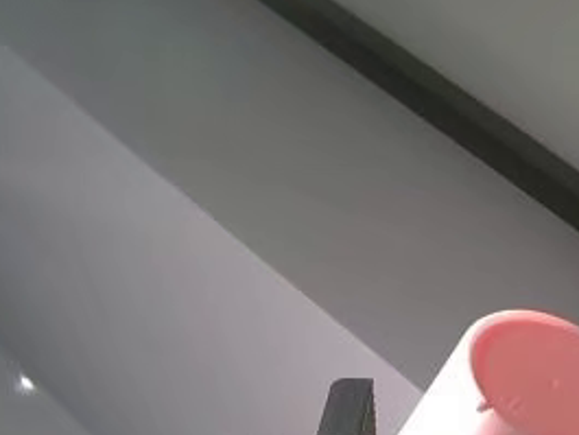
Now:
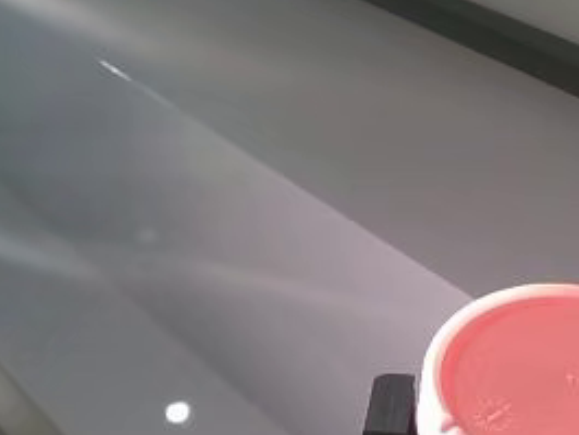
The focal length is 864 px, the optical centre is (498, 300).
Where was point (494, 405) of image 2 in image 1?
[512, 398]
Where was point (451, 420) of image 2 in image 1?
[485, 402]
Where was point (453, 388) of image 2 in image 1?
[483, 376]
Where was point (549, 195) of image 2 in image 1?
[368, 192]
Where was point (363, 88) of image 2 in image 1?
[191, 46]
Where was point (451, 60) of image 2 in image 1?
[283, 37]
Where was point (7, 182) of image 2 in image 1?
out of view
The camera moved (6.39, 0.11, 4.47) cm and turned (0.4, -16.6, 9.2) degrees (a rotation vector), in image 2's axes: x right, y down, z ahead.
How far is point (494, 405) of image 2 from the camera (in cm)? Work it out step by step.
Same point in image 1: (512, 398)
Lens distortion: small
Corrected for the turn = (512, 398) rotated by (-0.4, 16.6, -9.2) degrees = (787, 385)
Parallax in x = 787 - 494 = 293 px
Pixels from centre = 787 - 498 = 289 px
Depth = (focal length · move right - pixels from centre · move ahead) / parallax = (864 · 6.39 - 289 · 4.47) / 293 = (5520.96 - 1291.83) / 293 = 4229.13 / 293 = 14.4 cm
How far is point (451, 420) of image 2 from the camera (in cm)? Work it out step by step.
Same point in image 1: (485, 402)
Lens distortion: small
Corrected for the turn = (485, 402) rotated by (-0.4, 16.6, -9.2) degrees = (759, 393)
Parallax in x = 759 - 451 = 308 px
Pixels from centre = 759 - 498 = 261 px
Depth = (focal length · move right - pixels from centre · move ahead) / parallax = (864 · 6.39 - 261 · 4.47) / 308 = (5520.96 - 1166.67) / 308 = 4354.29 / 308 = 14.1 cm
